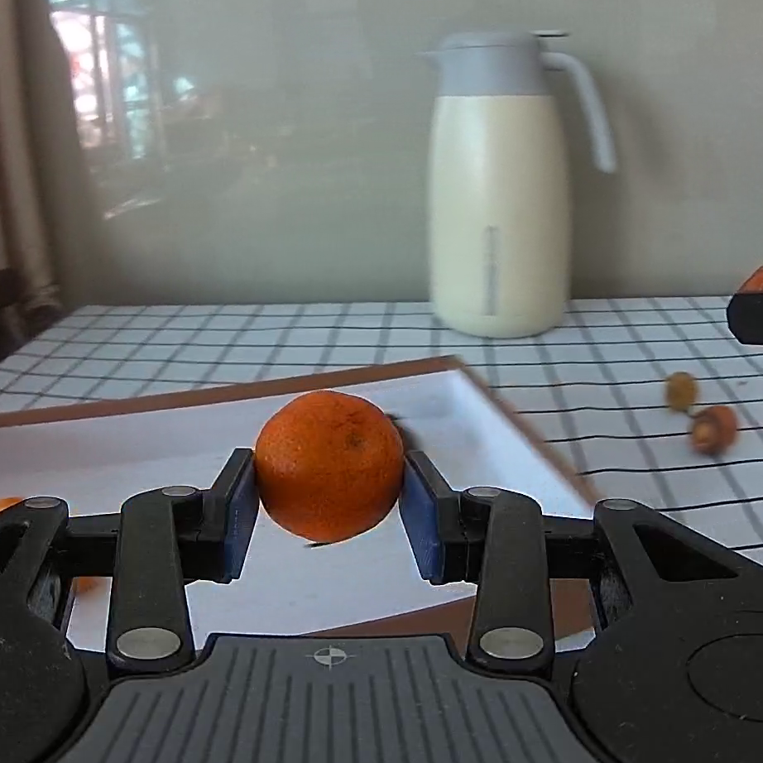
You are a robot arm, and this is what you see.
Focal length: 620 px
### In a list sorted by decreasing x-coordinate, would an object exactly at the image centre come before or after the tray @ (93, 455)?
Before

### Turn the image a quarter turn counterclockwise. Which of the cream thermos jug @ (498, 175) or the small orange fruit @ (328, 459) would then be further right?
The small orange fruit

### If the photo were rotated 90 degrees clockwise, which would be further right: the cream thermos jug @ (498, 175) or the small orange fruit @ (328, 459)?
The cream thermos jug

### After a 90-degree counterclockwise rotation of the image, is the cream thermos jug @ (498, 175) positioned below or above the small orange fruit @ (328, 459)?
Above

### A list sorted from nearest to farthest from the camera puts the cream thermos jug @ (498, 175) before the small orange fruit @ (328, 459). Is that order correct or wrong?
Wrong

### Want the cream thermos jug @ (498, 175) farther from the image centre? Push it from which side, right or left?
Left

